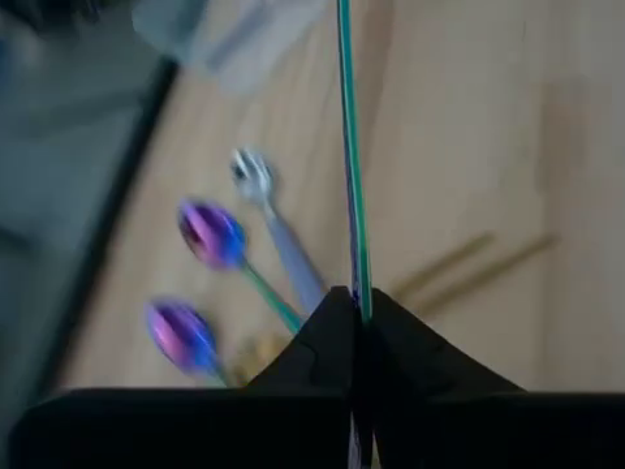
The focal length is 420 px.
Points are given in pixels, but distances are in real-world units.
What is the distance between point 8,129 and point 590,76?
381.4cm

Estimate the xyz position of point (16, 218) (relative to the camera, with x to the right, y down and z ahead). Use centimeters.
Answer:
(-171.7, -9.4, 246.8)

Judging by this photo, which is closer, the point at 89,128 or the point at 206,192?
the point at 206,192

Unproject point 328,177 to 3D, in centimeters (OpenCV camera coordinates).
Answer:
(1.2, -4.1, 30.5)

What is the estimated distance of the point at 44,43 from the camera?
3.504m

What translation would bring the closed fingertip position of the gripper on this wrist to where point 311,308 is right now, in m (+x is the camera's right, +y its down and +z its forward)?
(-0.013, 0.026, 0.157)

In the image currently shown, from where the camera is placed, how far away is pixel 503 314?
21.0 cm

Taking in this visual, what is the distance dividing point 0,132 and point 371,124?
3.778 meters

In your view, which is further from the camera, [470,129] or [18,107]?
[18,107]

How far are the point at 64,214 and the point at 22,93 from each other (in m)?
1.767

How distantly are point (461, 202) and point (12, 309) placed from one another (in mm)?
2445

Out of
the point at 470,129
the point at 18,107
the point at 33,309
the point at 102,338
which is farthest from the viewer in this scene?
the point at 18,107

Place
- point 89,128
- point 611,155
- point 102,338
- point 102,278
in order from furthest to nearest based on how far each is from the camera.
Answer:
point 89,128, point 102,278, point 102,338, point 611,155

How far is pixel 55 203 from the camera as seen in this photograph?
7.544 feet

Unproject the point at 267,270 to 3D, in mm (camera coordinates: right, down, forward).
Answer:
(-31, 25, 298)

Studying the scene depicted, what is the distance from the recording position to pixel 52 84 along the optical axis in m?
3.058

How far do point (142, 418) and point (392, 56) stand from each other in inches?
13.14

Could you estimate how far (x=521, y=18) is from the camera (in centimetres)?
27.7

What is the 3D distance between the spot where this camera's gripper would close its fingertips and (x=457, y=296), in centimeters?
13.3

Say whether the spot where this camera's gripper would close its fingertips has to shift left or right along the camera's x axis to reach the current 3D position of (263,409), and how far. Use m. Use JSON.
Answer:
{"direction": "left", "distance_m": 0.017}

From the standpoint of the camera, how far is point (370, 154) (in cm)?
29.4

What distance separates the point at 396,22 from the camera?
336 millimetres

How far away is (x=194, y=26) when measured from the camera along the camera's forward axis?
504 millimetres

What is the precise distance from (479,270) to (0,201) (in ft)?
10.515

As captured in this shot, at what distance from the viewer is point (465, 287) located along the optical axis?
0.736 ft

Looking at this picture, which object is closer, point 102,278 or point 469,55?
point 469,55

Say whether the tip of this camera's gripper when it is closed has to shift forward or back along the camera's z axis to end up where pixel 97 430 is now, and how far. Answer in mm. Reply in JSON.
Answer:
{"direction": "back", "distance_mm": 74}
